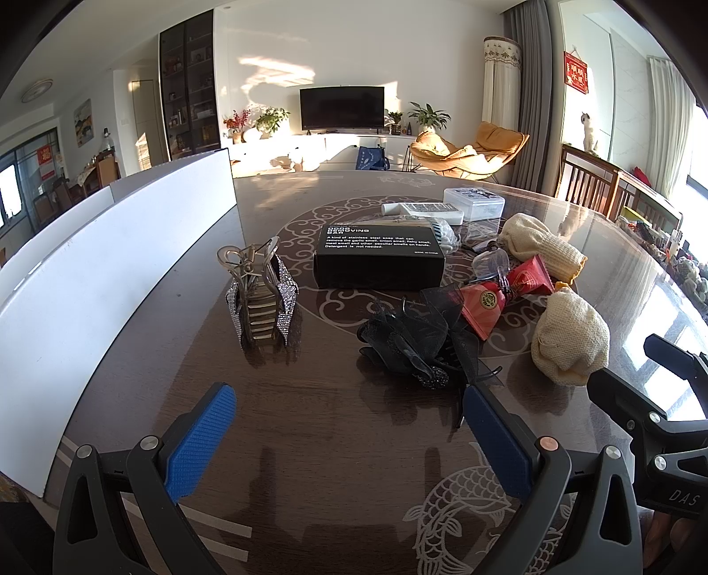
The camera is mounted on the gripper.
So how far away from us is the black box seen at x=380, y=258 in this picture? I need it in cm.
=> 21.4
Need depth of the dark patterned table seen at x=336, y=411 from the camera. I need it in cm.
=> 14.9
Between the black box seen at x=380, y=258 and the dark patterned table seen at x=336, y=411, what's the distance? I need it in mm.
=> 122
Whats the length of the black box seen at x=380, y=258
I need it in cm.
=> 10.7
